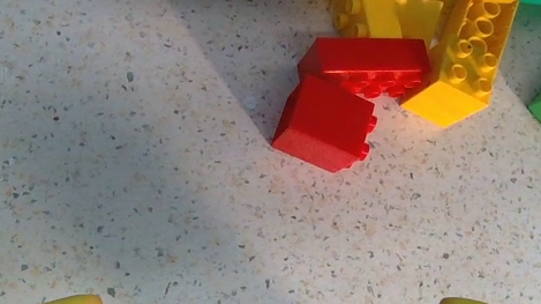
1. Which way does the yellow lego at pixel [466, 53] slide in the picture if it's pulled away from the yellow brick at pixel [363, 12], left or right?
right
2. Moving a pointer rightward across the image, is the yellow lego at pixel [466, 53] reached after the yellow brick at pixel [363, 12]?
yes
